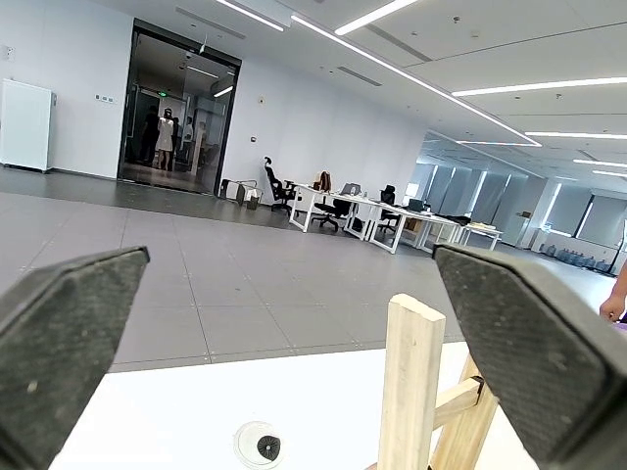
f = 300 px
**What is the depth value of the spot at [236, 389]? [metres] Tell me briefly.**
Estimated at 0.411m.

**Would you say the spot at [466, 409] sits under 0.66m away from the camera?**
Yes

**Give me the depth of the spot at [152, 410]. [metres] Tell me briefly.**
Roughly 0.346m from the viewpoint.

